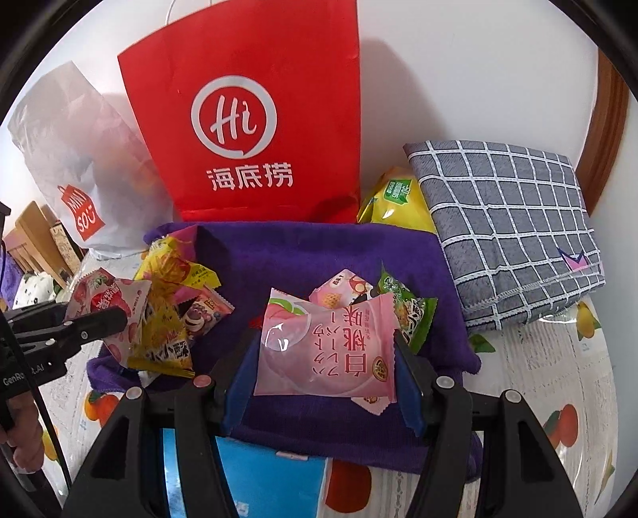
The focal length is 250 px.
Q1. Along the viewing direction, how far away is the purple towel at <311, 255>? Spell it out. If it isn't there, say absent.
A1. Twenty-seven centimetres

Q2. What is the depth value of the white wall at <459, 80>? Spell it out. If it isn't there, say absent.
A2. Twenty-two centimetres

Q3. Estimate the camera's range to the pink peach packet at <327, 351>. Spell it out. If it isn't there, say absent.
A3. Ten centimetres

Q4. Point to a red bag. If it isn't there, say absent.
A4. <247, 120>

